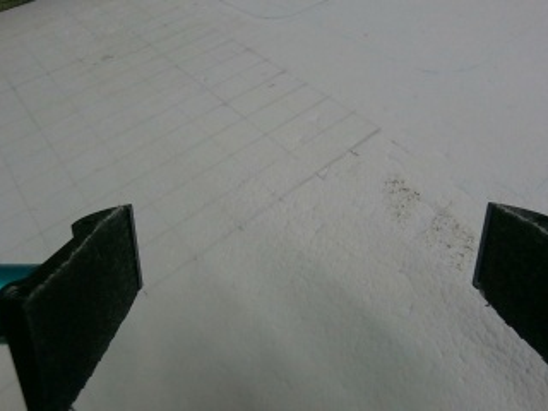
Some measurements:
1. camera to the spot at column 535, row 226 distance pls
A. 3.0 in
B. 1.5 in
A. 3.0 in
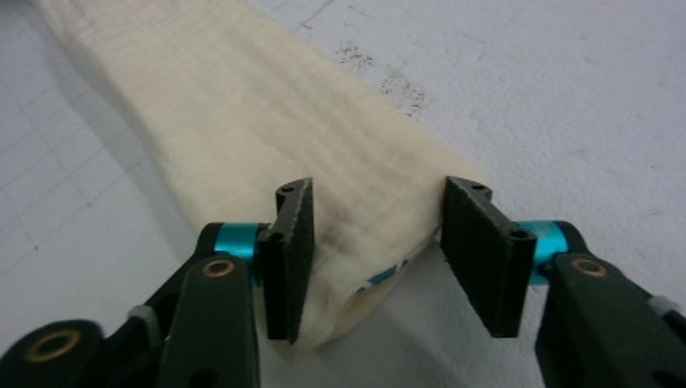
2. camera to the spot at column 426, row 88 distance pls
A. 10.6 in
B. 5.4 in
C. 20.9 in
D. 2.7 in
B. 5.4 in
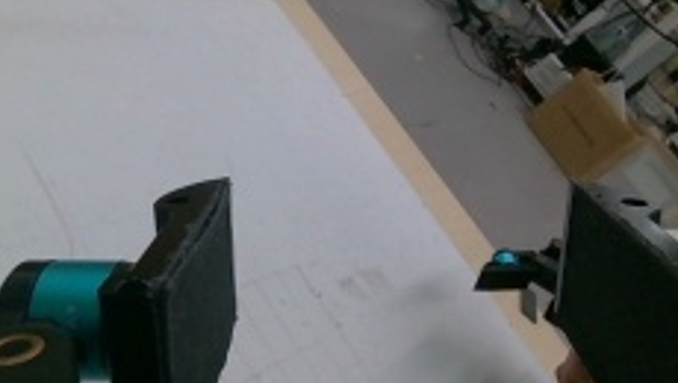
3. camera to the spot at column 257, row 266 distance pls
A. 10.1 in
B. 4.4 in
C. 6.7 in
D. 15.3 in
D. 15.3 in
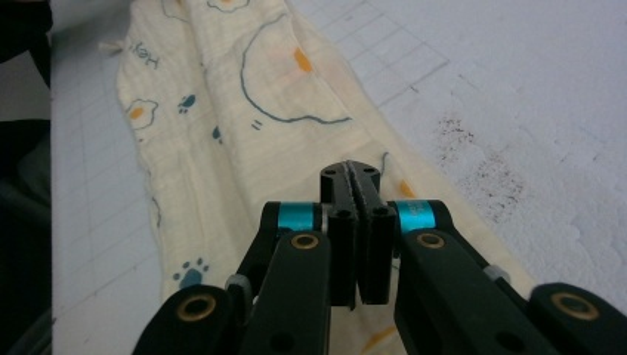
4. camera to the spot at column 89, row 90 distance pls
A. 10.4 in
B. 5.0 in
A. 10.4 in
